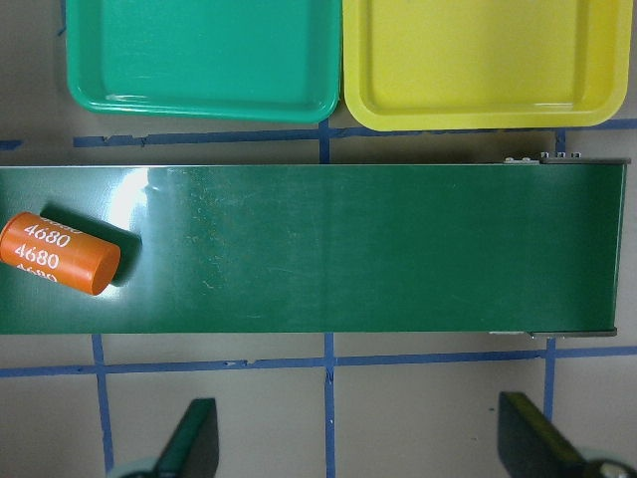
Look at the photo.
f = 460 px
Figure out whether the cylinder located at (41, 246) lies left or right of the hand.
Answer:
Left.
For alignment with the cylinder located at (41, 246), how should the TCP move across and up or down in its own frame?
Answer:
24.3 cm to the left, 2.7 cm up.
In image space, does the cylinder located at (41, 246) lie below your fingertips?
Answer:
No.
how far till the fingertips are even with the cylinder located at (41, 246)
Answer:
22.4 cm.
